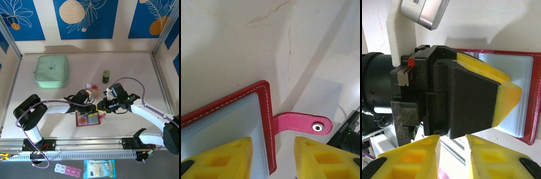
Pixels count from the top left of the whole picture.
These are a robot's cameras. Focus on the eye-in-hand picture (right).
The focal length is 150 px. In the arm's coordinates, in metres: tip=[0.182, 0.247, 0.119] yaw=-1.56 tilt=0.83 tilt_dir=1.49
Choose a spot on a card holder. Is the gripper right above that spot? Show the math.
Card holder: at (540, 74)
Spot straight below the gripper: (480, 124)
Offset right in the image ≈ 0.013 m
Offset up in the image ≈ 0.027 m
Image right, in the arm's axes = (cos(yaw), sin(yaw)) = (cos(-1.56), sin(-1.56)) = (0.011, -1.000)
Image up, in the arm's axes = (-sin(yaw), cos(yaw)) = (1.000, 0.011)
Move = offset right * image right + offset up * image up = 0.013 * (0.011, -1.000) + 0.027 * (1.000, 0.011) = (0.027, -0.013) m
Target = tip + move = (0.182, 0.247) + (0.027, -0.013) = (0.209, 0.234) m
Distance to move = sqrt(0.027^2 + (-0.013)^2) = 0.030 m
Lined up (within 0.02 m)? 0.030 >= 0.02, so no
